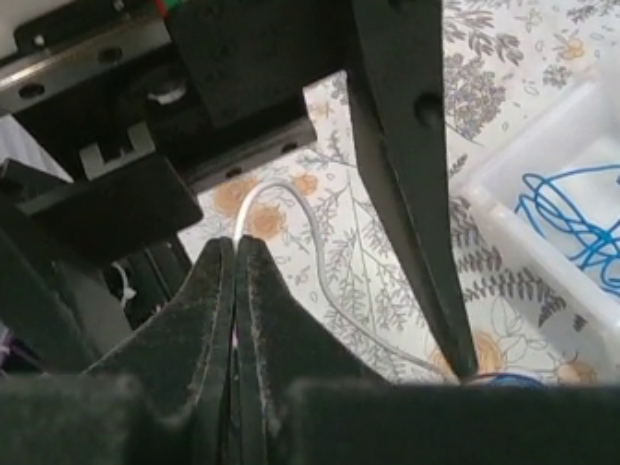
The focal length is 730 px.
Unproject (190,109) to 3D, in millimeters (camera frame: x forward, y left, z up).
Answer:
(203, 34, 35)

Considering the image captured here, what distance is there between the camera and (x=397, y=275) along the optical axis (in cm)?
46.8

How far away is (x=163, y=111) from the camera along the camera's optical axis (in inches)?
7.75

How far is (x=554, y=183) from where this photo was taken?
17.92 inches

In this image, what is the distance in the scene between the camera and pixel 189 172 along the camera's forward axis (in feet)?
0.738

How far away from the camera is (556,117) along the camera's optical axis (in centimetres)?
42.7

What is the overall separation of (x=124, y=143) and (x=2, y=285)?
0.051 meters

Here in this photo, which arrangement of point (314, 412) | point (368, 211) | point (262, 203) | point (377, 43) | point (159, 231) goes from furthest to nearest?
point (262, 203) → point (368, 211) → point (159, 231) → point (377, 43) → point (314, 412)

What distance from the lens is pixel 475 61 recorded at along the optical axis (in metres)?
0.522

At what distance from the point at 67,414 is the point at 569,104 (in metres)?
0.433

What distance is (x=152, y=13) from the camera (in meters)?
0.161

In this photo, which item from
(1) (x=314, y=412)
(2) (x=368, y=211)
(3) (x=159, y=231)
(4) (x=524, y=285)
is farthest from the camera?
(2) (x=368, y=211)

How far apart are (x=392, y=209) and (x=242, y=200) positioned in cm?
35.5

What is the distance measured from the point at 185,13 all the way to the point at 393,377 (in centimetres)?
32.3

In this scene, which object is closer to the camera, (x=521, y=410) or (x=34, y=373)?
(x=521, y=410)

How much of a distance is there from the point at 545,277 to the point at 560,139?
0.364 feet

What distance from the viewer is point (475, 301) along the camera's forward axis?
442mm

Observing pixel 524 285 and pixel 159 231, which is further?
pixel 524 285

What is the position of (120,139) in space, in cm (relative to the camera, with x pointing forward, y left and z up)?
(19.6, 5.3, 2.6)

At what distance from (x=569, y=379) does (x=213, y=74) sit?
0.303m

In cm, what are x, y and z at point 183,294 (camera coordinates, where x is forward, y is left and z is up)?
(10.9, 1.9, -0.9)

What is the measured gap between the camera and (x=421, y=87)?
17.2 centimetres

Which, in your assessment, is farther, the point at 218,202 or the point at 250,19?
the point at 218,202
